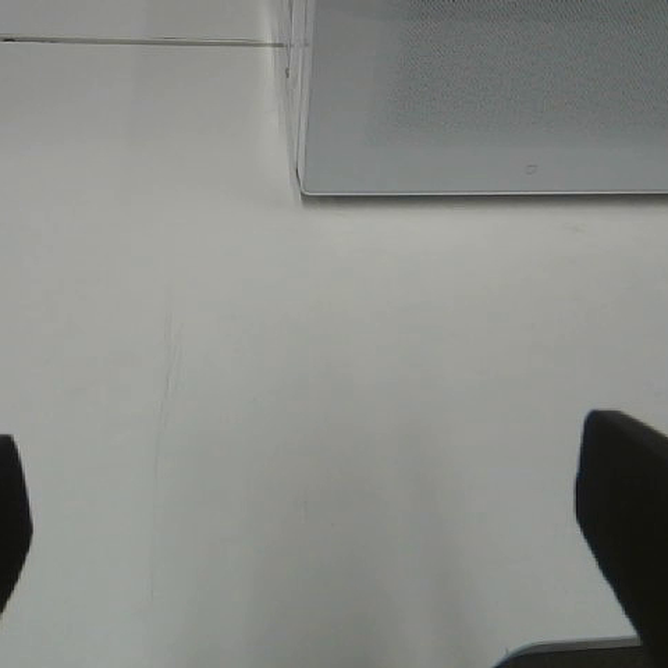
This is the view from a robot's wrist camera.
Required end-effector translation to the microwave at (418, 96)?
0.083 metres to the right / 0.037 metres up / 0.394 metres forward
